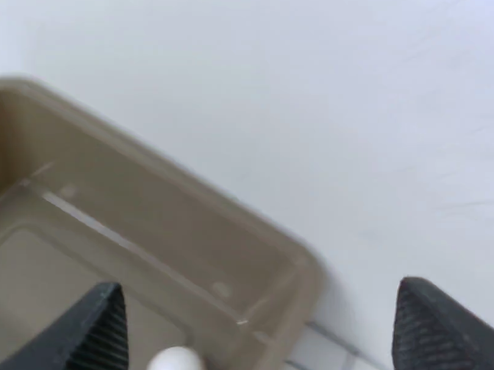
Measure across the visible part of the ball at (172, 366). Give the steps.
Real span ≈ 3.9 cm
Endpoints: (147, 366), (204, 366)
Apparent span = 204 - 147 = 57 px
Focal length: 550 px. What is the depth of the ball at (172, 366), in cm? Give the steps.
Depth = focal length · real span / apparent span = 550 · 3.9 / 57 = 37.6 cm
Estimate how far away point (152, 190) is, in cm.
42.3
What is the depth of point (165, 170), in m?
0.411
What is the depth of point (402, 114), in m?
0.282
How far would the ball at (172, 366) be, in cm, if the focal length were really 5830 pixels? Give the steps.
Depth = focal length · real span / apparent span = 5830 · 3.9 / 57 = 398.9 cm
